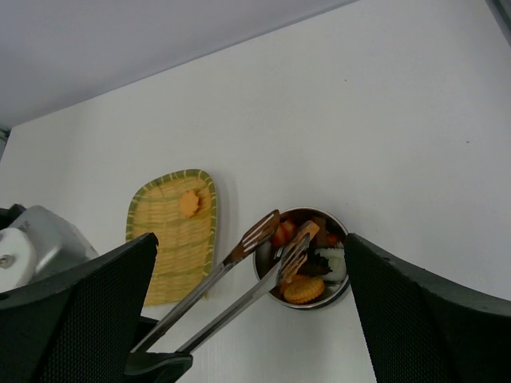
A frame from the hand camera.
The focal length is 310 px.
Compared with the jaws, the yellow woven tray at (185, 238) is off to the left.
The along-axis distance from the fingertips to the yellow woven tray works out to 18 centimetres.
